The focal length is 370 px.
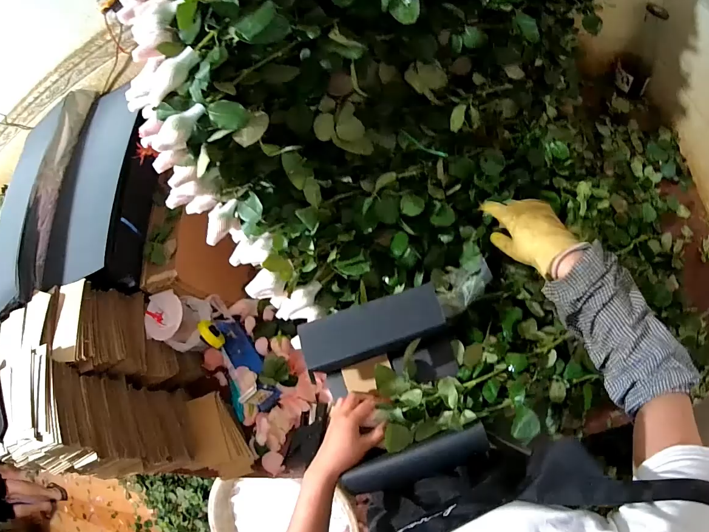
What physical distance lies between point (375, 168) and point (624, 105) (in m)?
0.82

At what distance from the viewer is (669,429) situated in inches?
9.39

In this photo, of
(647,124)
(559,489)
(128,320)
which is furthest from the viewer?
(647,124)

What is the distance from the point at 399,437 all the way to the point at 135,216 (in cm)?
64.7

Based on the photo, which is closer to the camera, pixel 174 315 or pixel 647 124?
pixel 174 315

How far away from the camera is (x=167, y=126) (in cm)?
40.5

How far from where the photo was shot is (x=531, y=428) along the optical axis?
42.4cm

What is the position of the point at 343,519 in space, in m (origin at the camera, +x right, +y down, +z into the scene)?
(-0.063, 0.840, 1.039)

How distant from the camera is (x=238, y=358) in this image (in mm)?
728

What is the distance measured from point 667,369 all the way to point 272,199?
572mm

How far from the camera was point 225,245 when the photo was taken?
2.385 feet

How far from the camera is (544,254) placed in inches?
16.33

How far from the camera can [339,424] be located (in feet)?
1.68

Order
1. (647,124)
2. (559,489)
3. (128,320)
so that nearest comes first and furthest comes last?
(559,489) < (128,320) < (647,124)

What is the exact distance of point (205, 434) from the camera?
2.162ft

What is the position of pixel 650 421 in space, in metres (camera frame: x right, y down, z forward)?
(0.297, 0.156, 0.266)

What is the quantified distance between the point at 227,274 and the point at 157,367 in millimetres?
237

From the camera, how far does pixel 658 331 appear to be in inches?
12.71

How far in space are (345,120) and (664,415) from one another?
538 millimetres

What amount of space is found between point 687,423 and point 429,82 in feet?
1.82

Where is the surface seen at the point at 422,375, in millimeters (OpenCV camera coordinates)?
(108, 177, 576)
